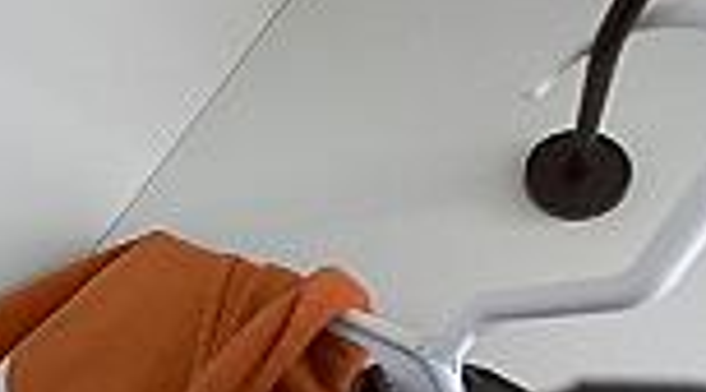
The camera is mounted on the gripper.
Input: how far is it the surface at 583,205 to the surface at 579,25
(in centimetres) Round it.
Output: 11 cm
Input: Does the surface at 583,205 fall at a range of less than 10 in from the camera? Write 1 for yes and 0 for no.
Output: 1
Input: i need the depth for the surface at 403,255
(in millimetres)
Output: 214 mm
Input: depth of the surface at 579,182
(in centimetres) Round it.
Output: 19 cm
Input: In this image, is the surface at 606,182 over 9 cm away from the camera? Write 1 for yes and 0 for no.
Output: 1
